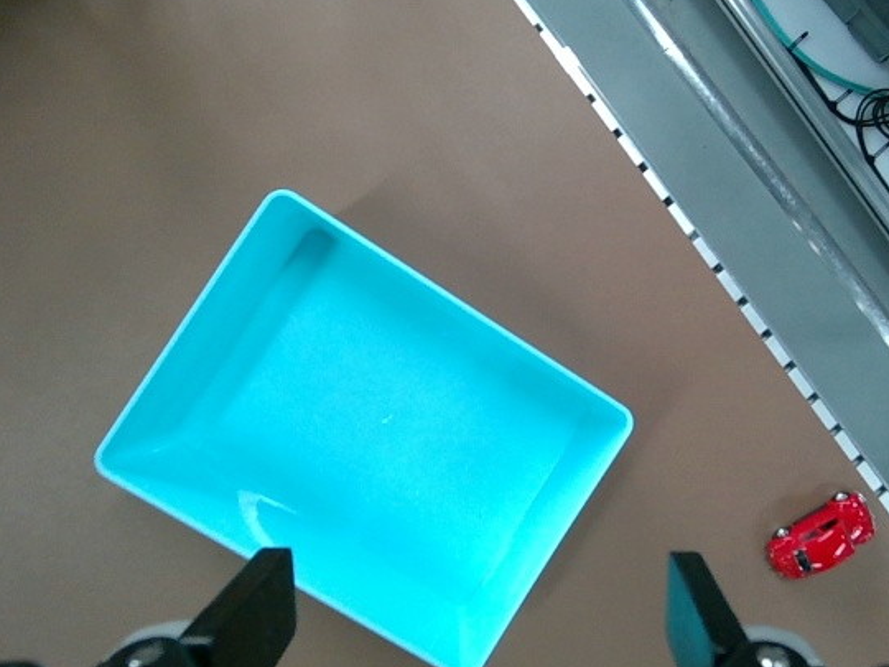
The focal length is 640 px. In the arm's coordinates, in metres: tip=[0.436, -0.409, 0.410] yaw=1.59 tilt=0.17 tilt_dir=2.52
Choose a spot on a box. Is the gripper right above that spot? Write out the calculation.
Box: pixel (165, 381)
Spot straight below the gripper: (468, 409)
Error right in the image ≈ -0.225 m
Error up in the image ≈ 0.034 m
Image right, in the arm's axes = (cos(yaw), sin(yaw)) = (cos(1.59), sin(1.59)) = (-0.019, 1.000)
Image up, in the arm's axes = (-sin(yaw), cos(yaw)) = (-1.000, -0.019)
Move = error right × image right + error up × image up = -0.225 × (-0.019, 1.000) + 0.034 × (-1.000, -0.019) = (-0.030, -0.226) m
Target = tip + move = (0.436, -0.409) + (-0.030, -0.226) = (0.406, -0.635) m
Length of the move = √((-0.030)² + (-0.226)²) = 0.228 m
Lined up (within 0.02 m)? 0.228 ≥ 0.02, so no
